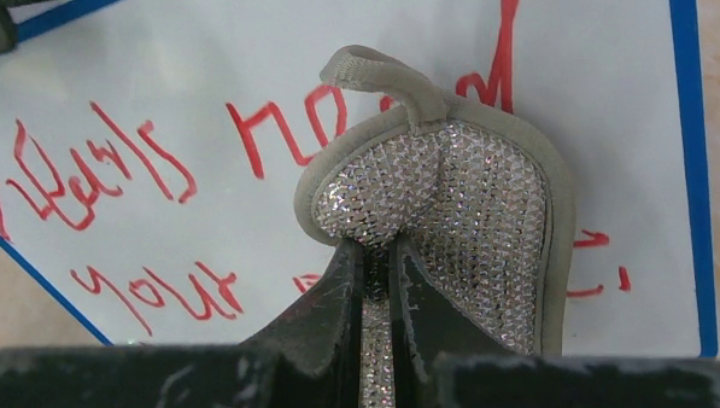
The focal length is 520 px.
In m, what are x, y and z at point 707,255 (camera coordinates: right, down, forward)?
(0.111, 0.016, 0.159)

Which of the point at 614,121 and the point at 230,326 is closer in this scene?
the point at 614,121

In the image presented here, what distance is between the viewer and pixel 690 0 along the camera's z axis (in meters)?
0.114

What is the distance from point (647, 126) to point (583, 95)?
2.0 cm

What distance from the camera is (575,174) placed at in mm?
152

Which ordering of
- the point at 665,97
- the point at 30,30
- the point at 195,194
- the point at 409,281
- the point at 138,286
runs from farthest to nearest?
the point at 138,286
the point at 195,194
the point at 30,30
the point at 665,97
the point at 409,281

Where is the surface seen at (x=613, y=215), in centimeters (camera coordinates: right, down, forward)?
(7.9, 0.4, 15.8)

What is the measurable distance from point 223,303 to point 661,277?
7.19 inches

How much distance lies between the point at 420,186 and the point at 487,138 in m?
0.021

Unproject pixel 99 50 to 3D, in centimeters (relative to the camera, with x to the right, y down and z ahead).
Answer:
(-8.4, -5.0, 17.0)

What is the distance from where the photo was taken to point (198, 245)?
0.224 meters

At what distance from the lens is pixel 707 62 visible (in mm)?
240

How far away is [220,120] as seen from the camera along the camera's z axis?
0.176 m

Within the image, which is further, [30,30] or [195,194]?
[195,194]

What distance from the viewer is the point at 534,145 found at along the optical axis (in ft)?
0.431

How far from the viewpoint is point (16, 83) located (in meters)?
0.190

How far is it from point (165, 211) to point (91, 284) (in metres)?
0.083

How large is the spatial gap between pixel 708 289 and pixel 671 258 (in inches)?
0.75

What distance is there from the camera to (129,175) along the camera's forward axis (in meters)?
0.206

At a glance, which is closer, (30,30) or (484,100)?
(484,100)

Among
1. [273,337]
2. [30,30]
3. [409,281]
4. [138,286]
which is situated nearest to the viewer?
[273,337]

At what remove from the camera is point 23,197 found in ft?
0.769

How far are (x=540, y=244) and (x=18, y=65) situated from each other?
0.598ft
